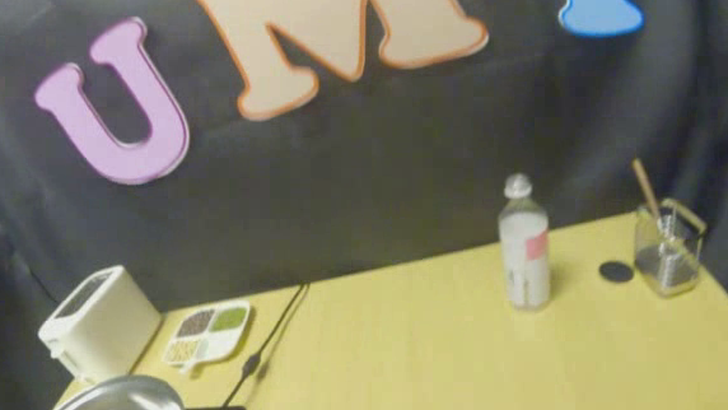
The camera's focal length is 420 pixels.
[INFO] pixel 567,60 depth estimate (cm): 51.3
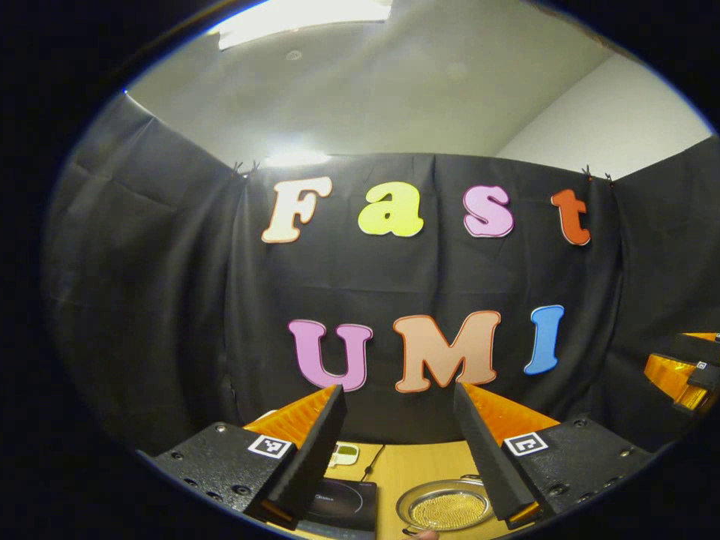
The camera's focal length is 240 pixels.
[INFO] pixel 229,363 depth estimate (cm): 84.3
